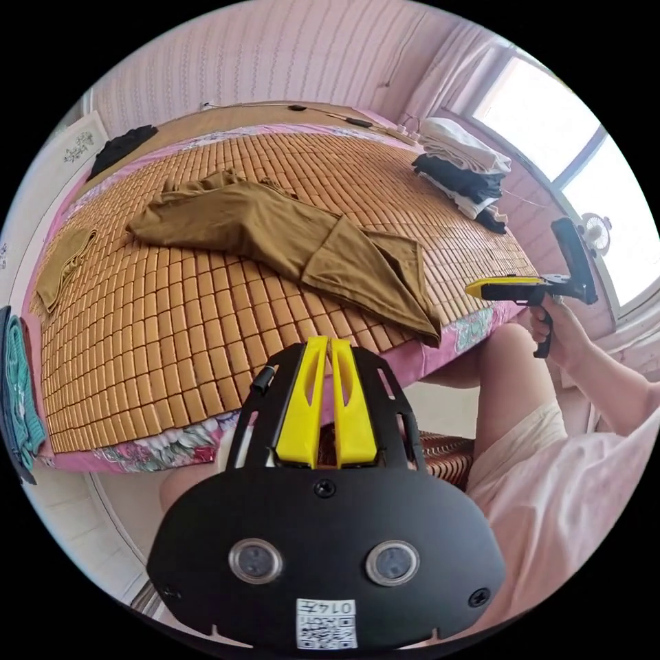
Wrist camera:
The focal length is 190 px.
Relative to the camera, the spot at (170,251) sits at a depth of twenty-six centimetres.
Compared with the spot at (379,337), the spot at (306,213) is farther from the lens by six centimetres.
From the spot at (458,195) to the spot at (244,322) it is eighty-two centimetres.
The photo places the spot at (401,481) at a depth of five centimetres.
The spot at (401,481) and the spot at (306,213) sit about forty-four centimetres from each other.
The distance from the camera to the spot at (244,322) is twenty-six centimetres.
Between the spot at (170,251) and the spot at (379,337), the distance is forty centimetres.
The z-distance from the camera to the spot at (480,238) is fifty-two centimetres.
